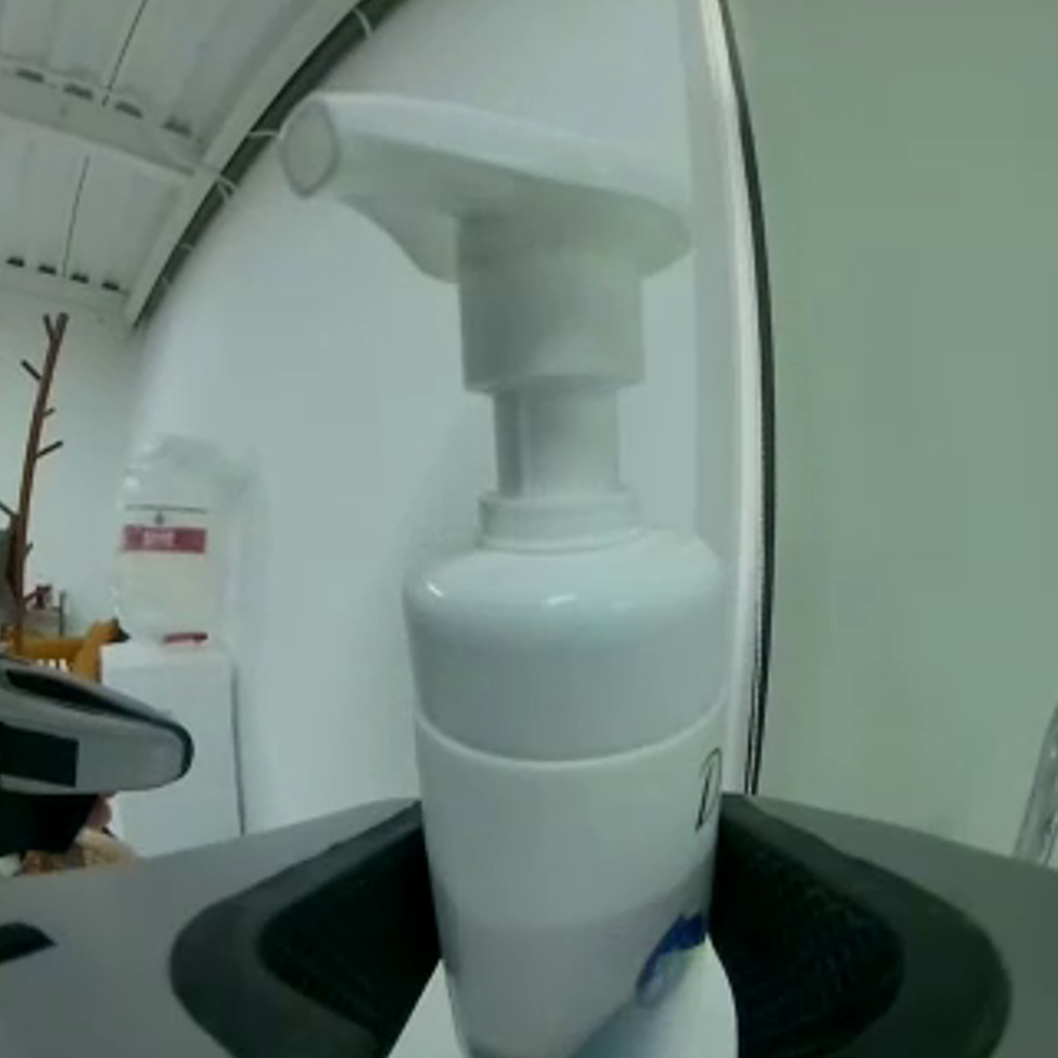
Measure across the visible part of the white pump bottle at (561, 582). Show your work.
Physical size ≈ 4.2 cm
Edge pixels: (408, 614), (708, 553)
Size in the image = √((708 - 408)² + (614 - 553)²) = 306 px
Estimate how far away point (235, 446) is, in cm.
105.0
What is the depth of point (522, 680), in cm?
5.9
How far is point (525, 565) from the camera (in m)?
0.06
